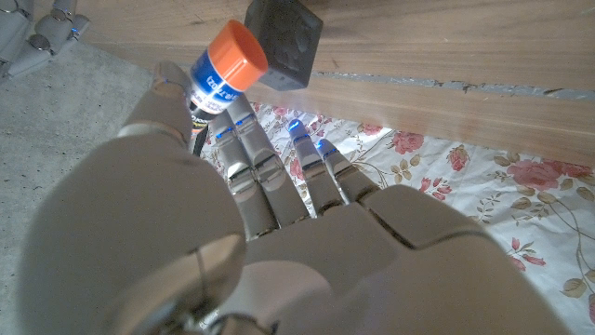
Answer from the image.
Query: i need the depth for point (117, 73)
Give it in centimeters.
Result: 66.3 cm
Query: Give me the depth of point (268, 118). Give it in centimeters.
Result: 68.1 cm
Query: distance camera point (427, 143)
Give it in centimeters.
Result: 44.7 cm
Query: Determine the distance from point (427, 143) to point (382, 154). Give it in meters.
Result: 0.090 m
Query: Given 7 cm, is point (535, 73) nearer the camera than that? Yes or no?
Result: no
